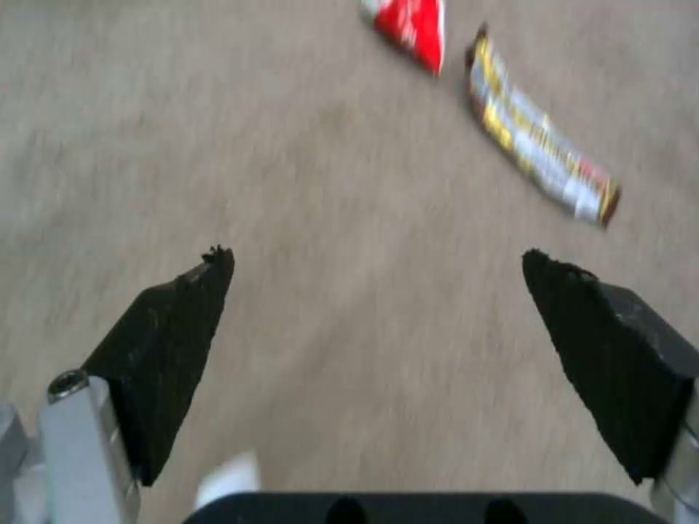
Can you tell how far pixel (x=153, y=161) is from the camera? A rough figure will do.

0.28 m.

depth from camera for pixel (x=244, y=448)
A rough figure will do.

0.22 m.

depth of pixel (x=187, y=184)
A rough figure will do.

0.28 m.

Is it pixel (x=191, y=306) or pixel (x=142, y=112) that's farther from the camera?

Pixel (x=142, y=112).

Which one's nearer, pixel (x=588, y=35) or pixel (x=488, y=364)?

Pixel (x=488, y=364).

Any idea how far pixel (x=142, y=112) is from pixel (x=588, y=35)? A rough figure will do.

0.56 m.

